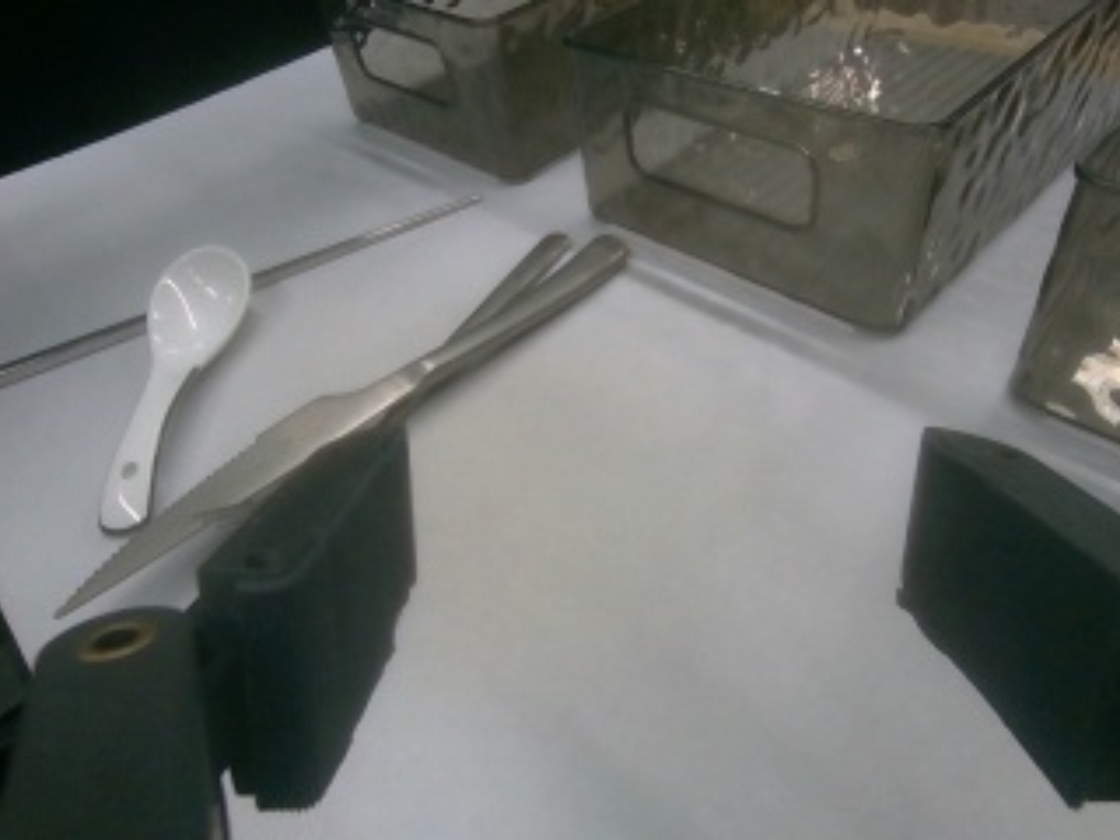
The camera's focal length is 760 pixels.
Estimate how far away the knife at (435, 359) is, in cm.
26.4
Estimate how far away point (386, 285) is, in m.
0.33
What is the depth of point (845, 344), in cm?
26.7
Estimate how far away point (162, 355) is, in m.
0.30
